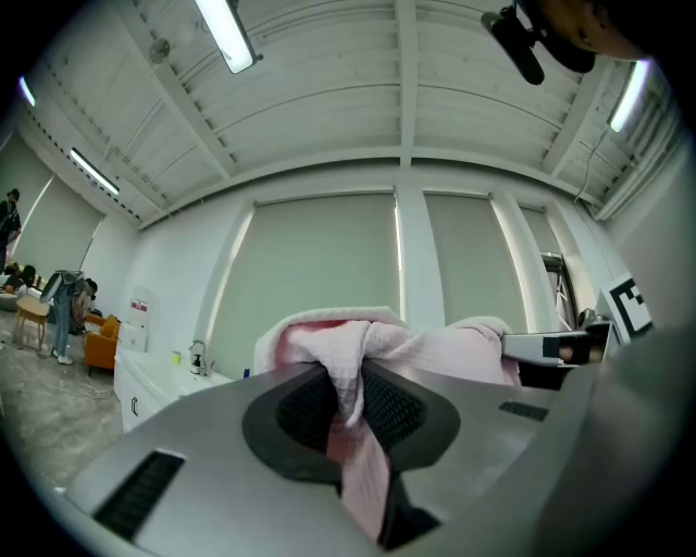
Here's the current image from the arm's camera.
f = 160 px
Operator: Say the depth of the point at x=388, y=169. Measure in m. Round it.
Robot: roughly 1.36 metres
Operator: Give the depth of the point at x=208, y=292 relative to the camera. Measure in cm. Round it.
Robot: roughly 121 centimetres
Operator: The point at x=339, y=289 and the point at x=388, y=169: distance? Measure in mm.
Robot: roughly 1214 millimetres
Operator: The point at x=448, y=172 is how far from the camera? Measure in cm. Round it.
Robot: roughly 125 centimetres
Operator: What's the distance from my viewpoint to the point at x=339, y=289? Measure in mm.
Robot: roughly 1172 millimetres
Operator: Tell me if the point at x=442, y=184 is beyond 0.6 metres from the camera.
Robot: yes
